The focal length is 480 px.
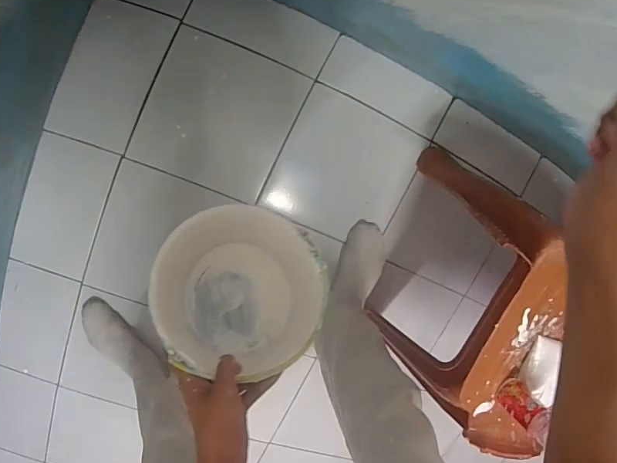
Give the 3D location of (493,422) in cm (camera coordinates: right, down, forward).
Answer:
(34.7, 34.2, 78.2)

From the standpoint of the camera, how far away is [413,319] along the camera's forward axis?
1122 millimetres

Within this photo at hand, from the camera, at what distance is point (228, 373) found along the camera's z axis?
43.6cm

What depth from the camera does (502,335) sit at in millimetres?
719

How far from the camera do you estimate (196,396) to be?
1.394 feet

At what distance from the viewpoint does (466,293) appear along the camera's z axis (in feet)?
3.769

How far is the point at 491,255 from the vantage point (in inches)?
45.15

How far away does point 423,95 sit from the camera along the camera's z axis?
0.973 metres

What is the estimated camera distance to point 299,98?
928mm

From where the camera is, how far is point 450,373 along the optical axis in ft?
2.494
